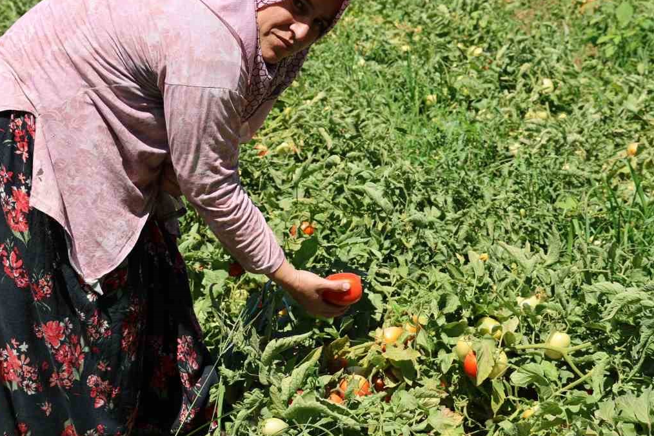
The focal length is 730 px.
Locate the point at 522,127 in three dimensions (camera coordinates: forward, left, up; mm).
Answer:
(3100, -832, 385)

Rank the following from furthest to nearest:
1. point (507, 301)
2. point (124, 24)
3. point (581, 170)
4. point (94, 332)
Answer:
point (581, 170), point (507, 301), point (94, 332), point (124, 24)

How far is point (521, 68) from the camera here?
362cm

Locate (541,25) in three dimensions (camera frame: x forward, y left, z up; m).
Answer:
(4.46, -1.32, 1.18)

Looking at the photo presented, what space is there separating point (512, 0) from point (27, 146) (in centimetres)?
446

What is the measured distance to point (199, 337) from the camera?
197 cm

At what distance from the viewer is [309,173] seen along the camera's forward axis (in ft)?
8.69

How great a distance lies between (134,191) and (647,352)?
1290mm

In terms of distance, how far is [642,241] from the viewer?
94.1 inches

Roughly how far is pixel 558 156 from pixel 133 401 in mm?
1795

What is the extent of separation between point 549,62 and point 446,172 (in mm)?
1360

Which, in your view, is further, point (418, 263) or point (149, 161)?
point (418, 263)

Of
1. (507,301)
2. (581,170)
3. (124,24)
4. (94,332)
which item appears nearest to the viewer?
(124,24)

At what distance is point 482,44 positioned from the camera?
14.2 feet

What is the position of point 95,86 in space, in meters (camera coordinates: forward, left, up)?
(1.47, 0.47, 0.27)

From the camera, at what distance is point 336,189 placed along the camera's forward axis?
2627 millimetres

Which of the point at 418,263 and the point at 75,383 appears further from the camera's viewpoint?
the point at 418,263

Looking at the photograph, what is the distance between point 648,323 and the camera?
174cm

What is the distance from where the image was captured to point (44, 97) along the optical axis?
1485mm

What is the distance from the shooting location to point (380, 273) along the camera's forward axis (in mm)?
2338

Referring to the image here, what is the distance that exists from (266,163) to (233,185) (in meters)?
1.33

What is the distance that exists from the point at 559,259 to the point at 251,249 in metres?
1.20

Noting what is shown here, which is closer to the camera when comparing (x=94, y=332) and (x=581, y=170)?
(x=94, y=332)
